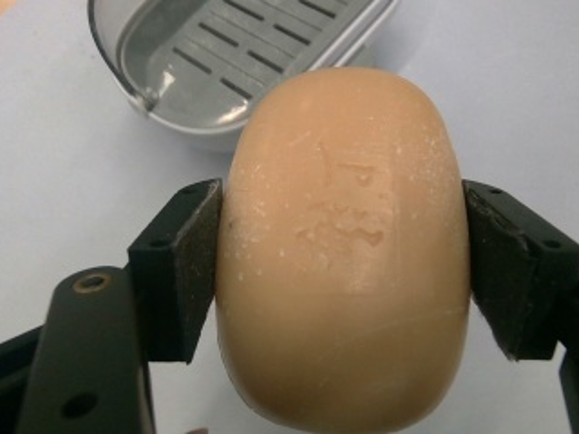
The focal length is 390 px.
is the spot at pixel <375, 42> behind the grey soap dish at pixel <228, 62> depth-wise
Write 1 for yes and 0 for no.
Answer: 1
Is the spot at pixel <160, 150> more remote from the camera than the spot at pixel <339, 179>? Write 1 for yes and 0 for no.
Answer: 1
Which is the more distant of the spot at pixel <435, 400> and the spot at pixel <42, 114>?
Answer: spot at pixel <42, 114>
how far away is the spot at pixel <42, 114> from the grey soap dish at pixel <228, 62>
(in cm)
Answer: 10.7
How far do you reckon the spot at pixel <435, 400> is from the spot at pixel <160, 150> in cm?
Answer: 16.4
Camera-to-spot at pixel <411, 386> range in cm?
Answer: 7.7
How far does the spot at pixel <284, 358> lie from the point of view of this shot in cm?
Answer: 7.7
